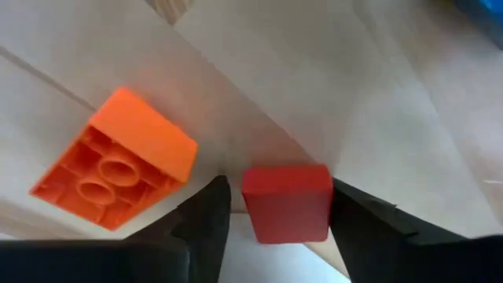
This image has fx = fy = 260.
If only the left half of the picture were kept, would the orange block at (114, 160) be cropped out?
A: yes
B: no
B
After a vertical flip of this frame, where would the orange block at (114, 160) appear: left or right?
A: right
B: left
B
